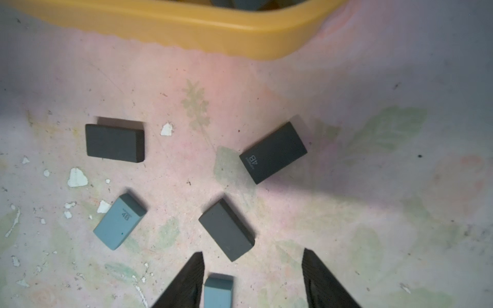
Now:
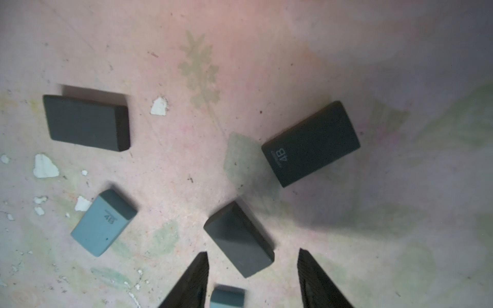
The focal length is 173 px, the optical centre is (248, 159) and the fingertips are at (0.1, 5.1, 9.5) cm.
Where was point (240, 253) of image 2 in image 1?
[227, 239]
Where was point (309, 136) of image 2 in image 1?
[271, 146]
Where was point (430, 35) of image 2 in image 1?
[346, 78]
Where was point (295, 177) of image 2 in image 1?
[264, 176]
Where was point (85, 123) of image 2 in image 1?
[114, 142]
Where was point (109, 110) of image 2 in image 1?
[132, 132]
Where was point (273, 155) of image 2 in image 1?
[247, 160]
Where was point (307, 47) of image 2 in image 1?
[267, 87]
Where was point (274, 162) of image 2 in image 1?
[248, 165]
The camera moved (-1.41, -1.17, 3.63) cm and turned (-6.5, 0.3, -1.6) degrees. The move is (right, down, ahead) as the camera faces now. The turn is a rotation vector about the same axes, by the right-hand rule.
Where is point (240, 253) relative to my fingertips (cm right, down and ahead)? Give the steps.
In image 1: (227, 239)
Lens distortion: small
Without the rotation = (227, 239) rotated by (6.5, -0.3, 1.6) degrees = (225, 216)
Disparity in y = 216 - 253 = -37 px
Pixels from centre = 216 - 159 = 57 px
Depth = (focal length * move down - pixels from centre * move ahead) / disparity = (173 * (-1.17) - 57 * 3.63) / (-37) = (-202.41 - 206.91) / (-37) = -409.32 / (-37) = 11.1 cm
Right of the camera ≈ -0.5 cm
Down from the camera ≈ 5.6 cm
Offset = (right, down, depth) - fingertips = (-0.5, 5.6, 11.1) - (0.1, 5.1, 9.5) = (-0.6, 0.5, 1.6) cm
Is that point where the fingertips would close? maybe
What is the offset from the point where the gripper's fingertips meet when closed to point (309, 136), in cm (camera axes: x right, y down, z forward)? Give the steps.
In image 1: (271, 146)
Lens distortion: small
Without the rotation = (271, 146) rotated by (6.5, -0.3, 1.6) degrees = (271, 127)
Disparity in x = 271 - 309 = -38 px
Pixels from centre = 271 - 248 = 23 px
Depth = (focal length * move right - pixels from centre * move ahead) / disparity = (173 * (-1.41) - 23 * 3.63) / (-38) = (-243.93 - 83.49) / (-38) = -327.42 / (-38) = 8.6 cm
Right of the camera = (x - centre x) * depth / focal length = (309 - 248) * 8.6 / 173 = 3.0 cm
Down from the camera = (y - centre y) * depth / focal length = (136 - 159) * 8.6 / 173 = -1.1 cm
Offset = (right, down, depth) - fingertips = (3.0, -1.1, 8.6) - (0.1, 5.1, 9.5) = (2.9, -6.2, -0.9) cm
Is that point where the fingertips would close? no
